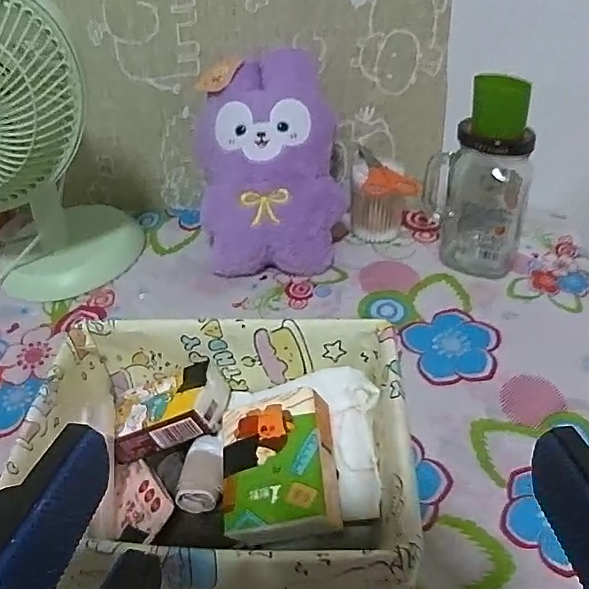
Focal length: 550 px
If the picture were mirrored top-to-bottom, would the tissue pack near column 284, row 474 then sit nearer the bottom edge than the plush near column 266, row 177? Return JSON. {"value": "no"}
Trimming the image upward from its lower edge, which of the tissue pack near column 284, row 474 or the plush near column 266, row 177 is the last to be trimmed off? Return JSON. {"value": "the plush"}
